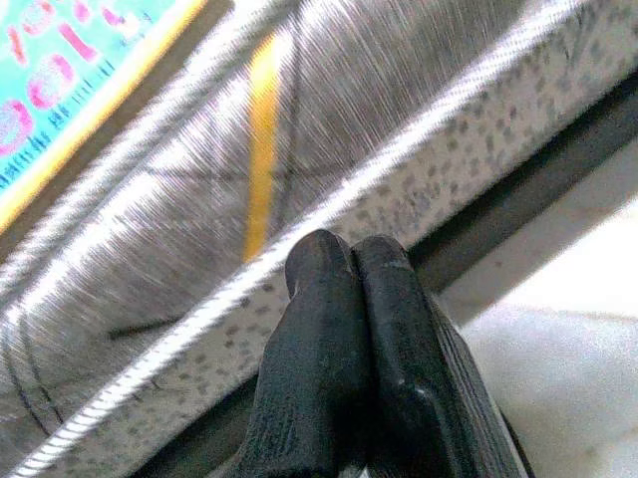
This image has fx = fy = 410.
camera depth of point x=31, y=22:
16.5 centimeters.
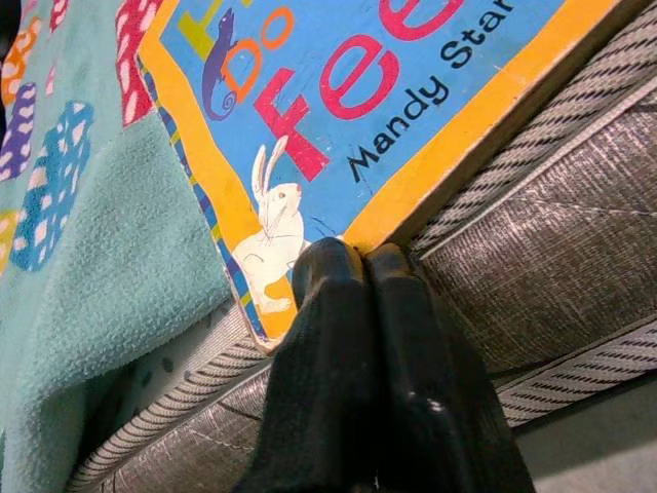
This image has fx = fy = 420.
camera depth of point x=538, y=365:
10.3 centimeters.
